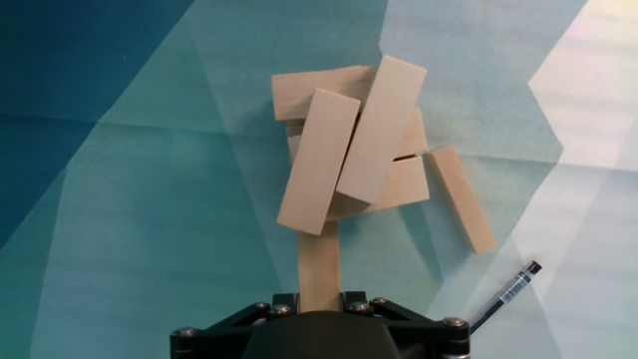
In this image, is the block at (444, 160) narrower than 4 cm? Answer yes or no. Yes
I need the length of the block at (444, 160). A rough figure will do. Roughly 8 cm
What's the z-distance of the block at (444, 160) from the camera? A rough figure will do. Roughly 30 cm
